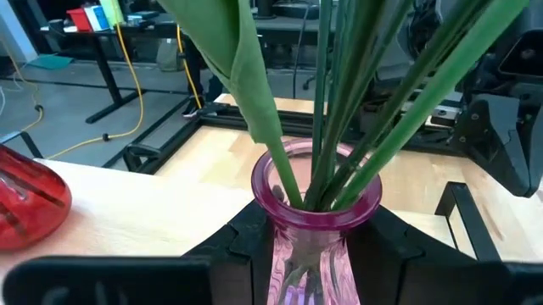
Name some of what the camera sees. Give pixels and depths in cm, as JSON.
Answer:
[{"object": "upright pink vase", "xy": [316, 222], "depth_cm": 7.6}]

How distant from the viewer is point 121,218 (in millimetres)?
218

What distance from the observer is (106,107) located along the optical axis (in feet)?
9.00

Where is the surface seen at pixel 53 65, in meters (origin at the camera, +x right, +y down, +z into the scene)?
(-3.122, -1.273, 3.851)

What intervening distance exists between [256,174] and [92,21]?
238.8 centimetres

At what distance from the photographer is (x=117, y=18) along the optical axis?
6.183 feet

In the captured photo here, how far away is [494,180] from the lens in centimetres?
44.5

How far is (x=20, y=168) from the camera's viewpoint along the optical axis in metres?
0.19

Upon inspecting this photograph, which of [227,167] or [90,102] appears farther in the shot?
[90,102]

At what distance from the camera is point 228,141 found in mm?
583

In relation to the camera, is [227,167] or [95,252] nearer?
[95,252]

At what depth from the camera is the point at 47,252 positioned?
195 millimetres

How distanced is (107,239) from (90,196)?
0.200 feet

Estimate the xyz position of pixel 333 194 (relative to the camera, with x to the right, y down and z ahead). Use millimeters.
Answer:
(18, 12, 83)

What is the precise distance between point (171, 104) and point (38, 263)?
290.1 cm

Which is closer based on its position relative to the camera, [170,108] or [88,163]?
[88,163]

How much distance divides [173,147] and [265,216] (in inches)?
20.25

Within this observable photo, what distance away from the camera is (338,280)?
0.10 metres
